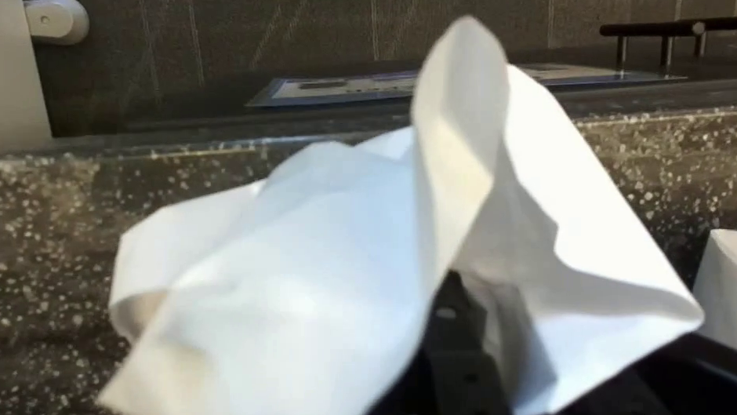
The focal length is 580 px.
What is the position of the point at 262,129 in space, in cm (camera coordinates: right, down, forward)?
(-3.5, -2.6, 18.6)

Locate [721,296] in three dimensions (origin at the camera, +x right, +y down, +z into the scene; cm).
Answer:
(10.7, 2.7, 17.6)

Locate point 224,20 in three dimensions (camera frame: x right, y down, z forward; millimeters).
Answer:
(-243, -316, 966)

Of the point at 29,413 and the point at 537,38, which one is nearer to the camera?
the point at 29,413

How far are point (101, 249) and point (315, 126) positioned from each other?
79 millimetres

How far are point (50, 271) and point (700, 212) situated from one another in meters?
0.21

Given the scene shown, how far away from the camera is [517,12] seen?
99.7 cm

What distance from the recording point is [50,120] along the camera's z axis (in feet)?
3.26

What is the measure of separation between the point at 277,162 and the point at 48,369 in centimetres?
10.8

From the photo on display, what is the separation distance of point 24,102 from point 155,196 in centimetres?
85.7

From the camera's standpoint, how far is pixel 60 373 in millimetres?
195

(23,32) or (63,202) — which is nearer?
(63,202)

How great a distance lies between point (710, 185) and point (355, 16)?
86.0 cm

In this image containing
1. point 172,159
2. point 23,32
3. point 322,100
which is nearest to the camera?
point 172,159

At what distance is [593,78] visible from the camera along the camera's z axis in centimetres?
40.8

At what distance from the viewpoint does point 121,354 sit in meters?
0.20

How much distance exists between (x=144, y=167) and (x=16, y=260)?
0.05 m

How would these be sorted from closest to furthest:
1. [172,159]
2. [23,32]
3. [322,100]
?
[172,159]
[322,100]
[23,32]

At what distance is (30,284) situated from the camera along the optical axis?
0.18m

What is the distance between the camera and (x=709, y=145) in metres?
0.19

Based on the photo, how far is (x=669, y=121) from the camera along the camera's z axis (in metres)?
0.18

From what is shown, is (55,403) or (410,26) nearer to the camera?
(55,403)

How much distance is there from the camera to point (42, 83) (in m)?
0.98
